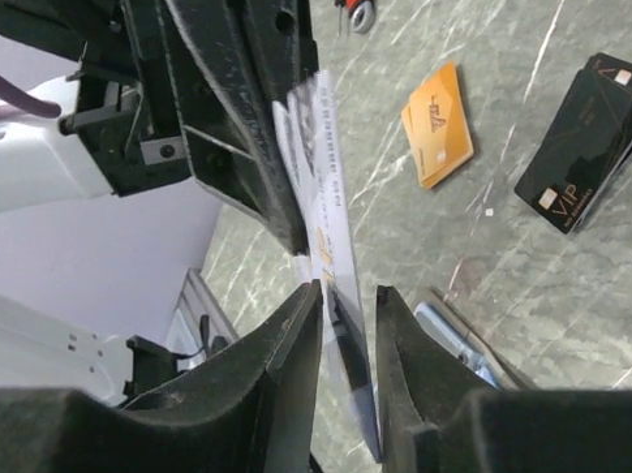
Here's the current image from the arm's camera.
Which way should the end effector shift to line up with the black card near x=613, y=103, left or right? Right
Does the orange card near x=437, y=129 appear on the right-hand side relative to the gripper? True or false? True
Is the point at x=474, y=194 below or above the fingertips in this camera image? Above
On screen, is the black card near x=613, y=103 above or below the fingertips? Above
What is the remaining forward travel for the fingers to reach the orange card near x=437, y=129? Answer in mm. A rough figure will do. 257 mm
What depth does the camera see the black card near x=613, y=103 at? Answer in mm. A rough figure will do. 313 mm
